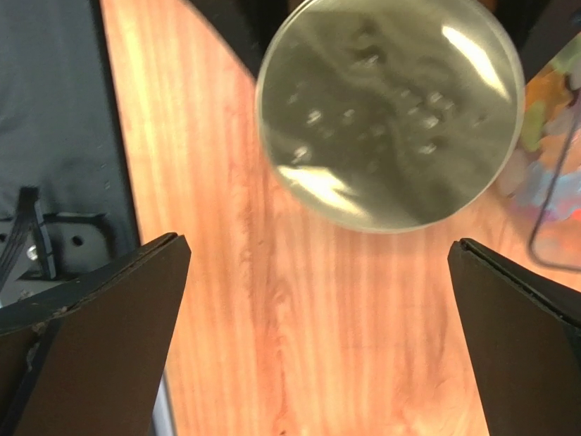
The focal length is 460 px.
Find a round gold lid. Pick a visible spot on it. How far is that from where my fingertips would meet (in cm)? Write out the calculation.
Where the fingertips would meet: at (317, 247), depth ≈ 14.9 cm
Round gold lid: at (391, 88), depth ≈ 13.7 cm
Forward = object depth - fingertip depth = 13.7 - 14.9 = -1.2 cm
Right of the fingertips ≈ 2.3 cm
Down from the fingertips ≈ -4.9 cm
Total distance = √(forward² + right² + down²) = √((-1.2)² + 2.3² + (-4.9)²) = 5.5 cm
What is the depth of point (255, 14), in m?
0.149
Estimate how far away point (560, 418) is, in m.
0.081
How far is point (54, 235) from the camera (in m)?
0.240
